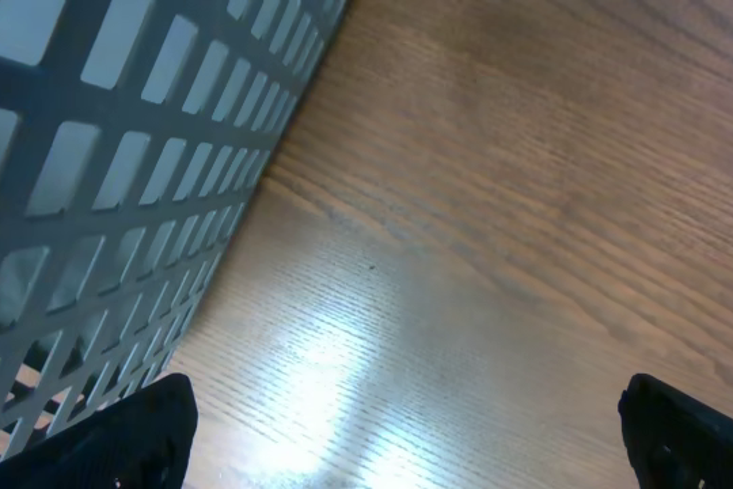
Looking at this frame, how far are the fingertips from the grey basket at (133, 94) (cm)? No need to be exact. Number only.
11
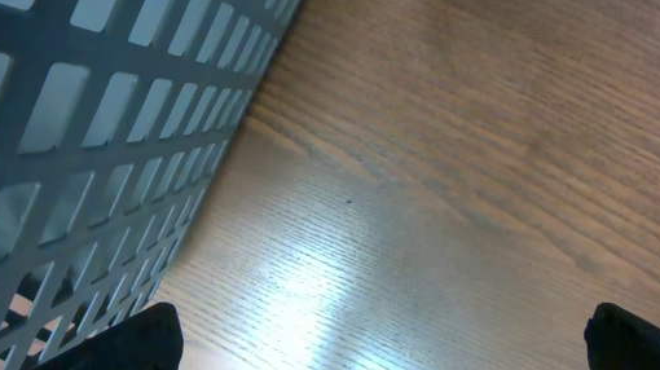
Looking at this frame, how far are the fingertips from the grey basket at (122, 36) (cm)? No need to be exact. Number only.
11
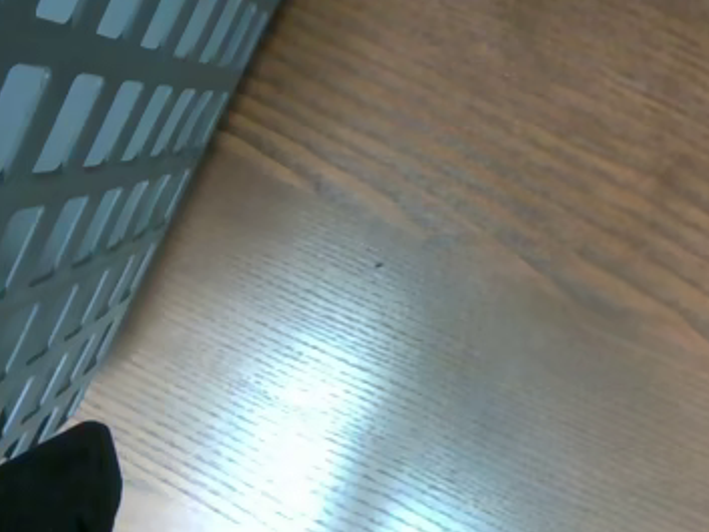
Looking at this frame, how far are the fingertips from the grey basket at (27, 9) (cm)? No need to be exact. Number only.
11
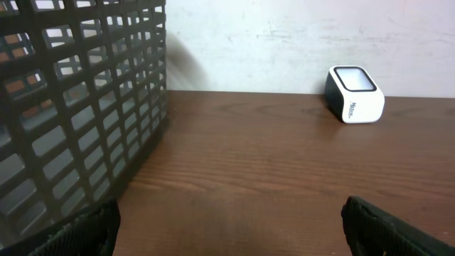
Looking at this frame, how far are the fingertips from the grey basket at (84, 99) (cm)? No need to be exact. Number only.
18
